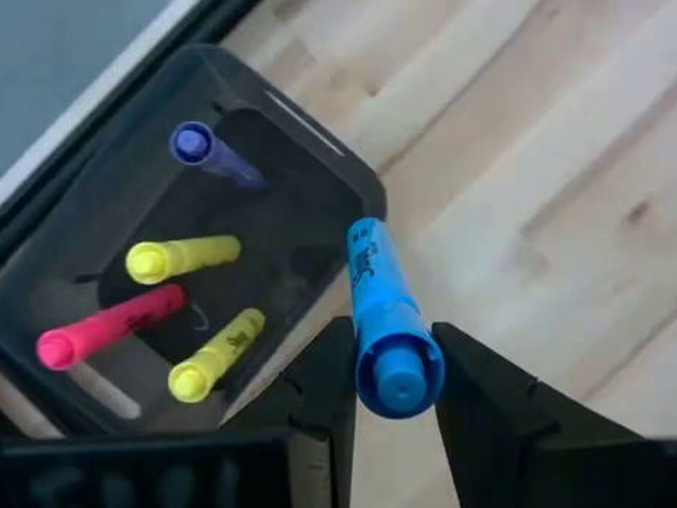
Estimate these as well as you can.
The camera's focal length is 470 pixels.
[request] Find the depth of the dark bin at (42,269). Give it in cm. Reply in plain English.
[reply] Looking through the camera, the dark bin at (42,269) is about 27.7 centimetres away.
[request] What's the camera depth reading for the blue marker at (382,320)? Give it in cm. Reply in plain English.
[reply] The image puts the blue marker at (382,320) at a depth of 9.8 centimetres.
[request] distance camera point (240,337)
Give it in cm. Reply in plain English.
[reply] Point (240,337) has a depth from the camera of 26.8 centimetres.
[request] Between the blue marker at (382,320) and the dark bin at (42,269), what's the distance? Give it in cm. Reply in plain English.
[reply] A straight line from the blue marker at (382,320) to the dark bin at (42,269) would be 25.5 centimetres long.
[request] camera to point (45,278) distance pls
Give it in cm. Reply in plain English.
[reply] Along the camera's viewing axis, point (45,278) is 28.2 centimetres out.
